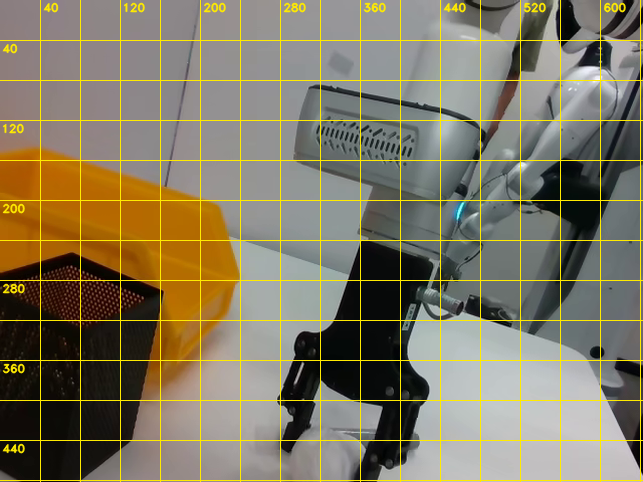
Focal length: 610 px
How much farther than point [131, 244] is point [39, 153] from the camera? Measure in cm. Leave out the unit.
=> 14.6
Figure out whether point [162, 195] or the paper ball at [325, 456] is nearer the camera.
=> paper ball at [325, 456]
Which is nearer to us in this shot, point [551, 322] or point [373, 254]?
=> point [373, 254]
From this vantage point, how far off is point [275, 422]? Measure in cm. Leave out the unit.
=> 46.6
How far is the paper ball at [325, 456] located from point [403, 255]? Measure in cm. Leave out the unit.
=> 13.8
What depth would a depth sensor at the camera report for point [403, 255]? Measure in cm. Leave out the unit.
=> 35.7
